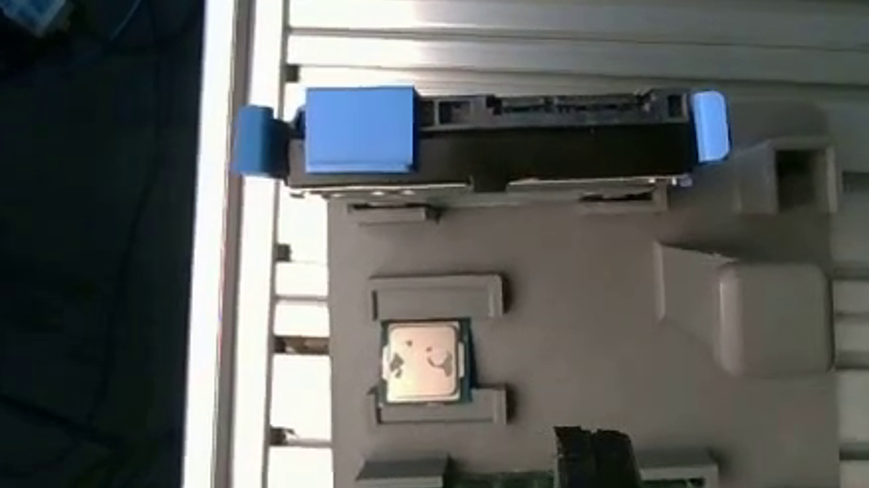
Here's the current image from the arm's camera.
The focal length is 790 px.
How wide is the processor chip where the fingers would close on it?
34 mm
